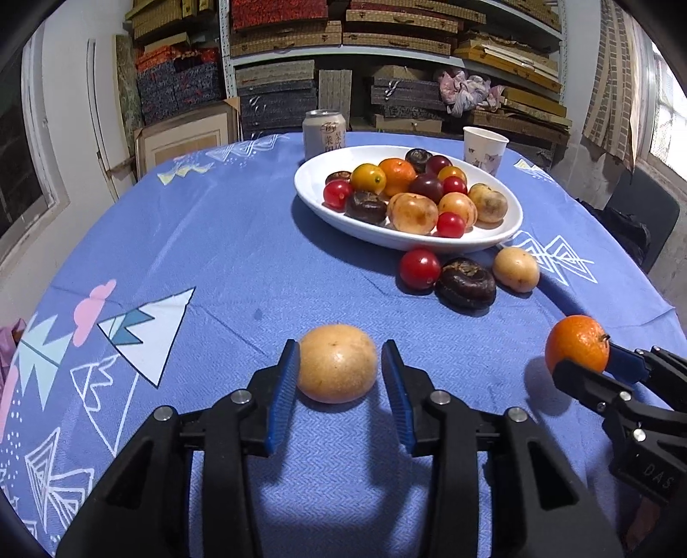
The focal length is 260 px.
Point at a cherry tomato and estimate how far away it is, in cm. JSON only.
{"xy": [420, 269], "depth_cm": 17.7}
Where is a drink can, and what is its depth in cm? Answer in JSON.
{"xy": [324, 133], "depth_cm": 33.0}
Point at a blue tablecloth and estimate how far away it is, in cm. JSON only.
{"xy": [206, 240], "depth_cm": 24.6}
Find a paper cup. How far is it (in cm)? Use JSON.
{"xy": [484, 147], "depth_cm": 29.8}
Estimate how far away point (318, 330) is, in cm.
13.3
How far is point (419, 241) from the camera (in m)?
0.179
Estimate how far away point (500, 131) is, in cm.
101.9
